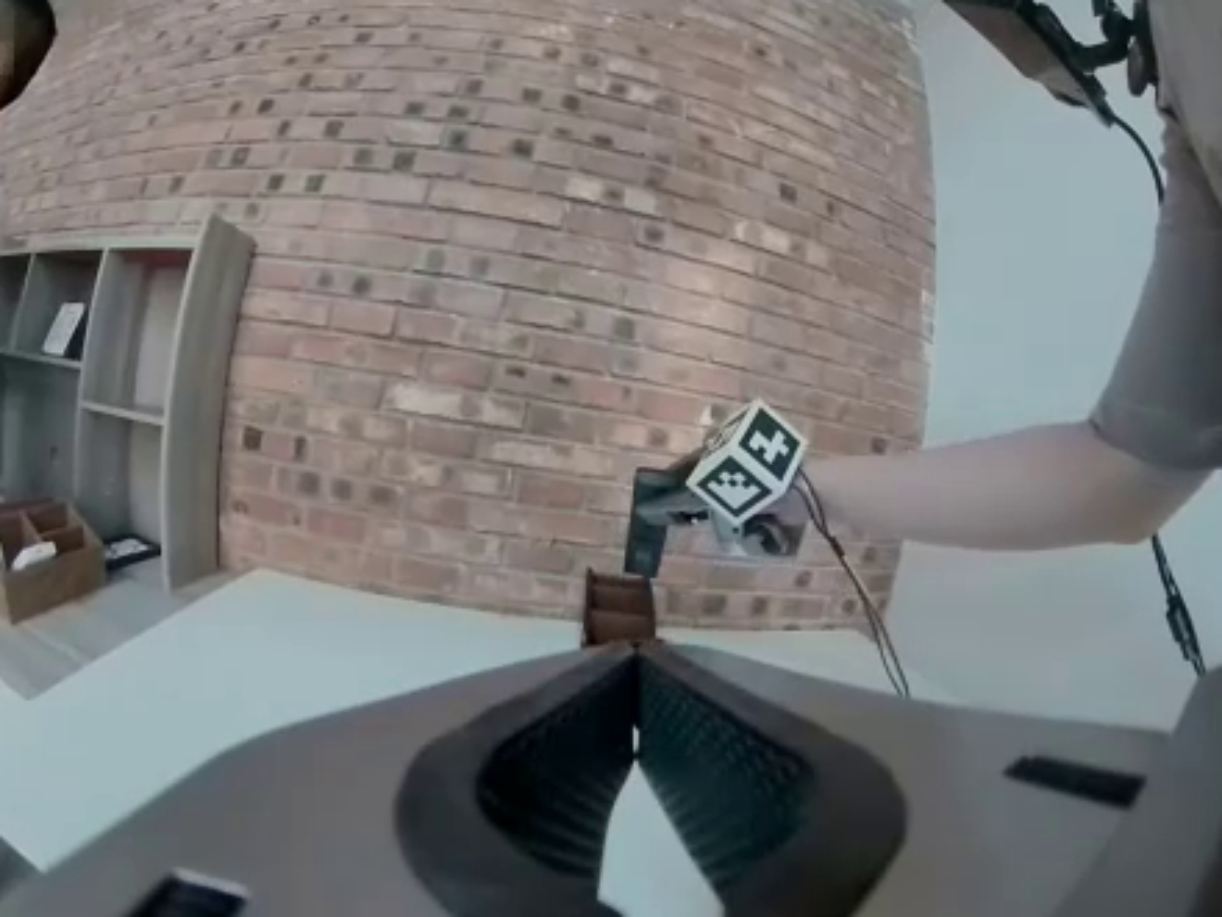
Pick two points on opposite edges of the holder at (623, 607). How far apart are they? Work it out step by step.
Actual span ≈ 10.4 cm
Edges: (584, 608), (654, 608)
Span in pixels = 654 - 584 = 70 px
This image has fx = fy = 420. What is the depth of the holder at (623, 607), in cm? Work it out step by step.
Depth = focal length * actual span / span in pixels = 420 * 10.4 / 70 = 62.4 cm
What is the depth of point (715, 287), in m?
0.73
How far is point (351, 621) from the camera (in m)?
0.55
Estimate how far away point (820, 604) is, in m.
0.81
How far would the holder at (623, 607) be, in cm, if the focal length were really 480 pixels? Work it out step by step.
Depth = focal length * actual span / span in pixels = 480 * 10.4 / 70 = 71.3 cm
